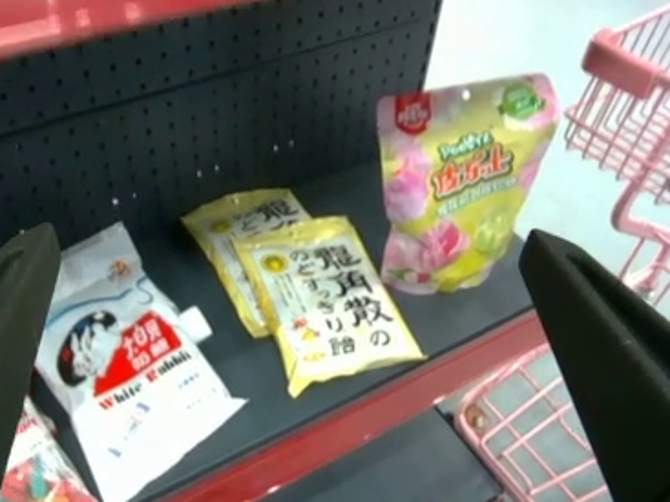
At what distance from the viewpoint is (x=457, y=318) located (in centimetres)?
60.1

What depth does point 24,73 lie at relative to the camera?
0.472 metres

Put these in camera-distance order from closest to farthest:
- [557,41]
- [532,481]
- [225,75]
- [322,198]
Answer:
[225,75] < [322,198] < [532,481] < [557,41]

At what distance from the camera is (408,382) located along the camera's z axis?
552 mm

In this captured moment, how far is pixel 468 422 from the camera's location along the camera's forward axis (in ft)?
3.117

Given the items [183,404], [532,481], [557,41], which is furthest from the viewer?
[557,41]

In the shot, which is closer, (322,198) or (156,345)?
(156,345)

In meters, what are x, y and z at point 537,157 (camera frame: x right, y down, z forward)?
(0.182, -0.085, 0.584)

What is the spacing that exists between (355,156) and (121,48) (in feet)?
1.086

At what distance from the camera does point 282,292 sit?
22.10 inches

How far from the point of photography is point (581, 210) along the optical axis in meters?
1.468

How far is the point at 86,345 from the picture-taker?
0.473 m

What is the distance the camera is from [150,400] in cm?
46.3

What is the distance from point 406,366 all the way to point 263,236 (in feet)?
0.638

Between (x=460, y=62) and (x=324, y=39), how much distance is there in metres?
1.703

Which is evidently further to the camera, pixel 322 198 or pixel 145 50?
pixel 322 198

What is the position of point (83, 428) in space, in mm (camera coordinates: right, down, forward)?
(-198, 140, 443)

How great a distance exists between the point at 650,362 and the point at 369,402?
453 millimetres

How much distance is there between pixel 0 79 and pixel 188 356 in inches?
10.97

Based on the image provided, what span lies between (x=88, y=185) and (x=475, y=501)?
0.680 meters

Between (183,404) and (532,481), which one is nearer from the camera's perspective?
(183,404)

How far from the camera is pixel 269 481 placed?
499 millimetres

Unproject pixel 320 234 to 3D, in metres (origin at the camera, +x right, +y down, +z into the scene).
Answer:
(-0.018, -0.017, 0.631)
